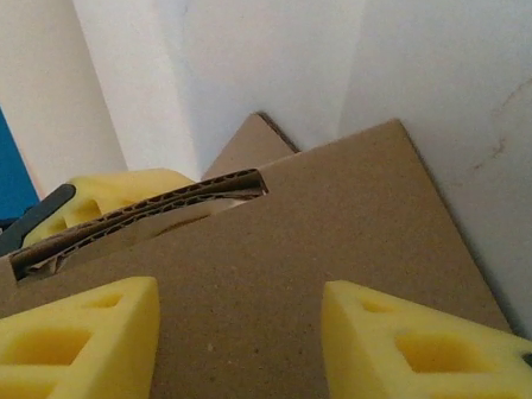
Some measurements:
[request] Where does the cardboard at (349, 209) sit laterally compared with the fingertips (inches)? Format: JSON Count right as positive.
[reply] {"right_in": 1.1}
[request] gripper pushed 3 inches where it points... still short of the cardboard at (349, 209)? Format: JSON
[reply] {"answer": false}
